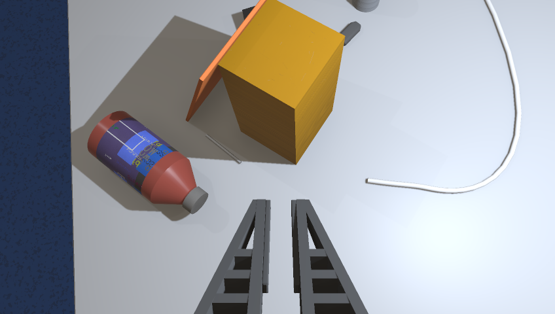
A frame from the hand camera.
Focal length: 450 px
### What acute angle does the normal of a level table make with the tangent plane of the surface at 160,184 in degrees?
50°

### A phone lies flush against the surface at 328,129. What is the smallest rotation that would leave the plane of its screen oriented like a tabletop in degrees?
0°

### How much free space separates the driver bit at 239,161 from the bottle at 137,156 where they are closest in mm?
46mm

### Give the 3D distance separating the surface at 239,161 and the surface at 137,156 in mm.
125mm

